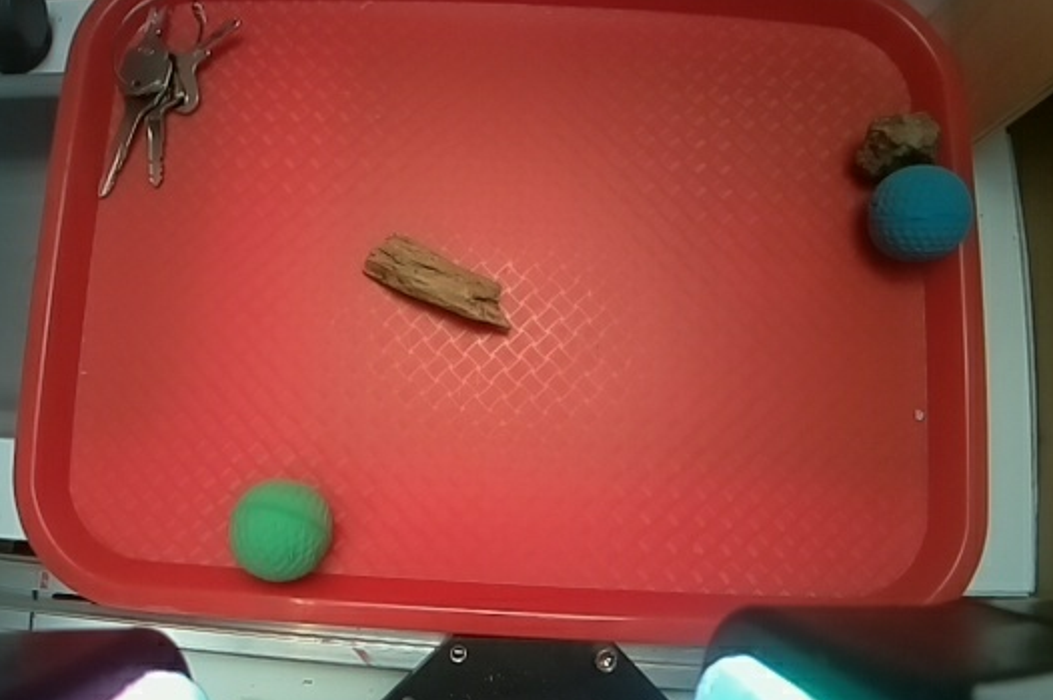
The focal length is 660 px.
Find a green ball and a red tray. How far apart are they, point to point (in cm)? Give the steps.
Green ball: pixel (283, 523), depth ≈ 27.6 cm
Red tray: pixel (723, 413), depth ≈ 30.0 cm
Offset across the image ≈ 20.2 cm
Depth offset = 30.0 - 27.6 = 2.4 cm
Distance = sqrt(offset across the image^2 + depth offset^2) = sqrt(20.2^2 + 2.4^2) = 20.3 cm
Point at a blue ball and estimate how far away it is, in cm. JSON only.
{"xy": [923, 207], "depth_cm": 27.6}
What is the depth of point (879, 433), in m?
0.297
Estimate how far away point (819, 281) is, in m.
0.305
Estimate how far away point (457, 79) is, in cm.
31.7
